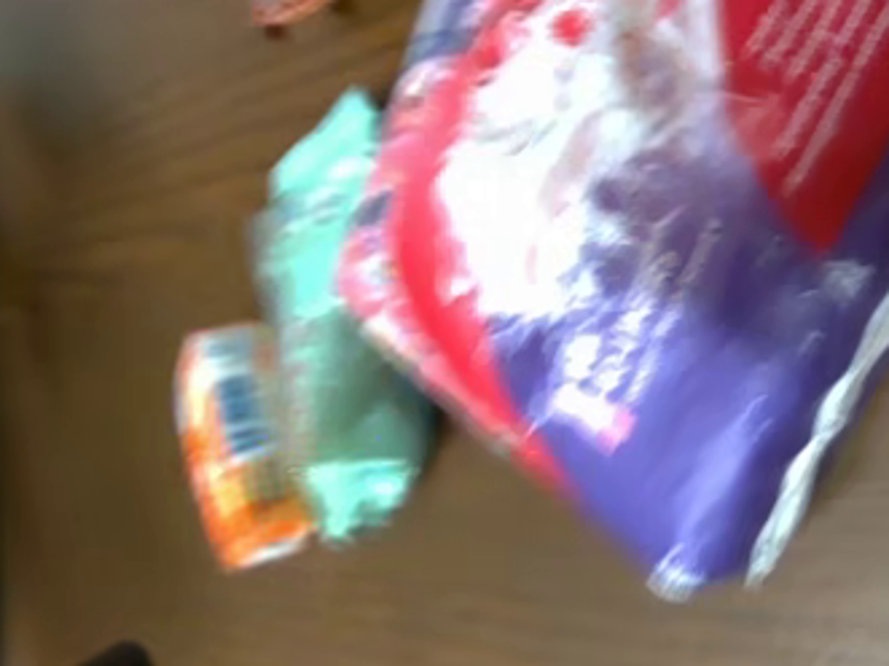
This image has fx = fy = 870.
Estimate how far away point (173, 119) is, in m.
0.367
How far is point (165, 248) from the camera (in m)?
0.376
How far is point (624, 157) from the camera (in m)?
0.144
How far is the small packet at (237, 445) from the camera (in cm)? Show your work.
Real size ≈ 7.5 cm
Edge pixels: (211, 332), (265, 559)
Apparent size = √((265 - 211)² + (559 - 332)²) = 233 px
Depth = focal length × real size / apparent size = 870 × 7.5 / 233 = 28.0 cm
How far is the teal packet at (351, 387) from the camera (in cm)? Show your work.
Real size ≈ 11.7 cm
Edge pixels: (306, 138), (376, 524)
Apparent size = √((376 - 306)² + (524 - 138)²) = 392 px
Depth = focal length × real size / apparent size = 870 × 11.7 / 392 = 26.0 cm
